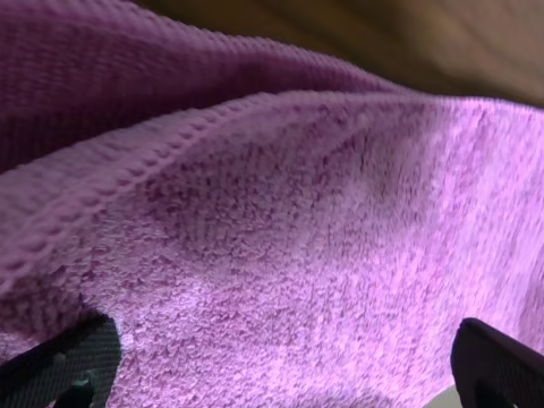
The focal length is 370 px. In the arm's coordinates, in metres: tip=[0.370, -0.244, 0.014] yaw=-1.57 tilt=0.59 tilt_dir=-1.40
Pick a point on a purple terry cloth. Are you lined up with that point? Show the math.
Purple terry cloth: at (183, 180)
Going straight down, the gripper lands at: (239, 294)
Gap right in the image ≈ -0.014 m
Gap up in the image ≈ 0.039 m
Image right, in the arm's axes = (cos(yaw), sin(yaw)) = (cos(-1.57), sin(-1.57)) = (0.001, -1.000)
Image up, in the arm's axes = (-sin(yaw), cos(yaw)) = (1.000, 0.001)
Move = gap right × image right + gap up × image up = -0.014 × (0.001, -1.000) + 0.039 × (1.000, 0.001) = (0.039, 0.014) m
Target = tip + move = (0.370, -0.244) + (0.039, 0.014) = (0.409, -0.230) m
Distance to move = √(0.039² + 0.014²) = 0.041 m
Lined up (within 0.02 m)? 0.041 ≥ 0.02, so no
